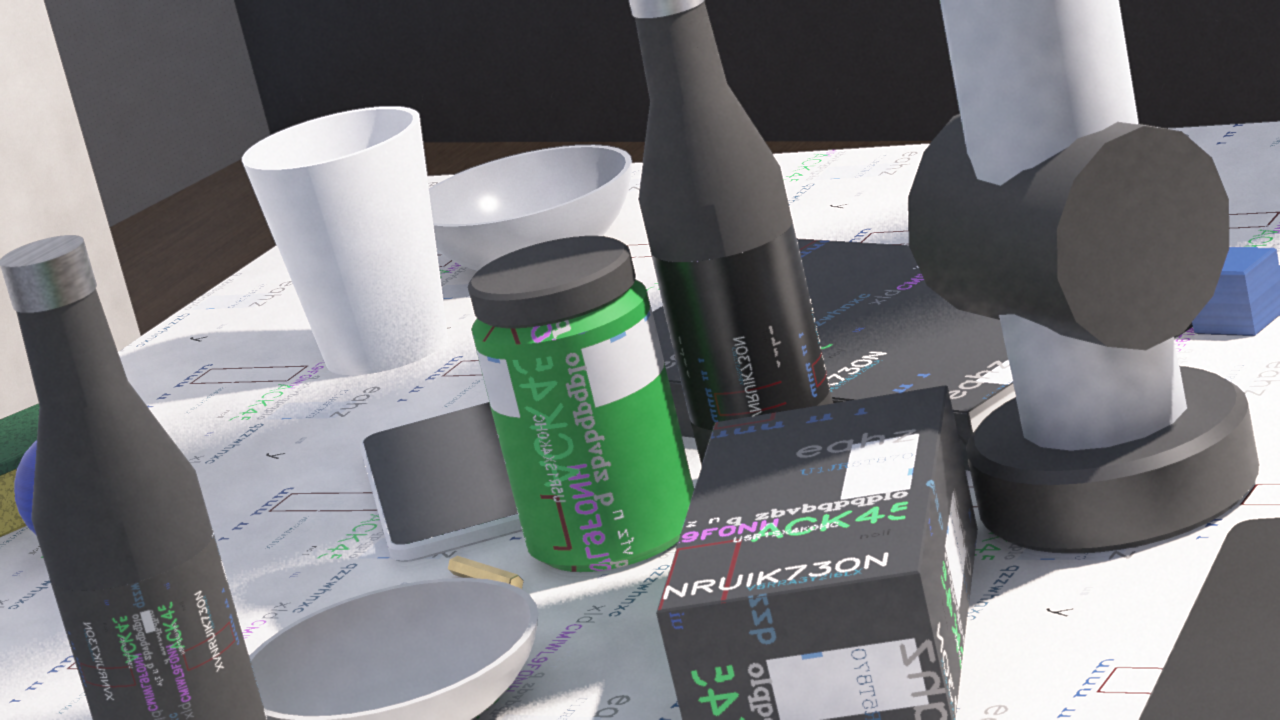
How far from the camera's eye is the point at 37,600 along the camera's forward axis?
5.129 ft

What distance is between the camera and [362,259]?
1729 millimetres

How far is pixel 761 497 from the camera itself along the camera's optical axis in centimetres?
131.1

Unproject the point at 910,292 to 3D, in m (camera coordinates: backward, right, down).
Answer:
(-1.604, 0.123, -0.031)

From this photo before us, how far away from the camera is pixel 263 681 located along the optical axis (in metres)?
1.361

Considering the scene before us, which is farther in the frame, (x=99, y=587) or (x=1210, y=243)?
(x=1210, y=243)

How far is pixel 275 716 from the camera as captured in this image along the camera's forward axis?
1.306 metres

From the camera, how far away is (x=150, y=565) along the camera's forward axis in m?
1.228

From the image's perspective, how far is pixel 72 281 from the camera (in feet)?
3.971

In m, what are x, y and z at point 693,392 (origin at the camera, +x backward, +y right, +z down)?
(-1.457, 0.022, 0.013)

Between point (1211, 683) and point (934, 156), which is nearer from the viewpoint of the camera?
point (1211, 683)

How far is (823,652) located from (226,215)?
4.290 m

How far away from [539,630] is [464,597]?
0.118 ft

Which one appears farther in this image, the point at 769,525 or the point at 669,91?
the point at 669,91

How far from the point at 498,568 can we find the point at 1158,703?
0.352m

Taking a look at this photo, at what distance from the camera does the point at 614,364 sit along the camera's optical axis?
55.80 inches

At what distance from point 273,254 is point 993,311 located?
0.717 m
